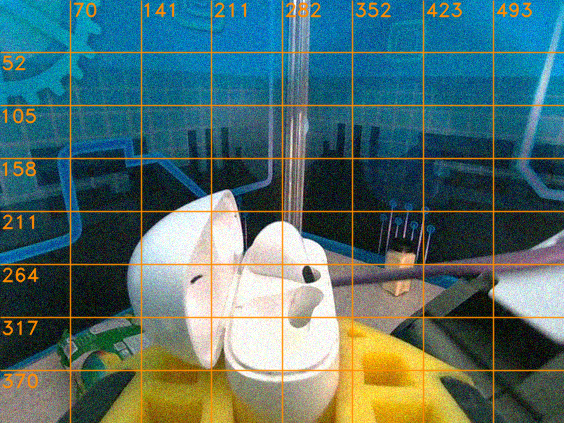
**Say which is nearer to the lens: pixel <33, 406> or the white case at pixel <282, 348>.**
The closer one is the white case at pixel <282, 348>.

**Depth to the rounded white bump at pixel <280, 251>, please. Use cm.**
It's about 7.7 centimeters away.

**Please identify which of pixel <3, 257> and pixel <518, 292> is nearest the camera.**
Pixel <518, 292> is closest.

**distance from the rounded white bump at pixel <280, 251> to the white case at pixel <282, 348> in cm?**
~2.5 centimeters

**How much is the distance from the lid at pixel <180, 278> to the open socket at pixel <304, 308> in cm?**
Around 2.7 centimeters.

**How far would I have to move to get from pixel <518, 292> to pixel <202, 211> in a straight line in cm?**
Around 14.4 centimeters.

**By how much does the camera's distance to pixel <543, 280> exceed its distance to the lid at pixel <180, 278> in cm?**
By about 9.0 centimeters.

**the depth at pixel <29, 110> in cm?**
Depth: 45.4 centimeters.

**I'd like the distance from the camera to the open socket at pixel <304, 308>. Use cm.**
Maybe 6.8 centimeters.

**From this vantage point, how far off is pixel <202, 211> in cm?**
I'd say 6.7 centimeters.

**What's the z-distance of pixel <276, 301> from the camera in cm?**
6.6 centimeters, roughly.

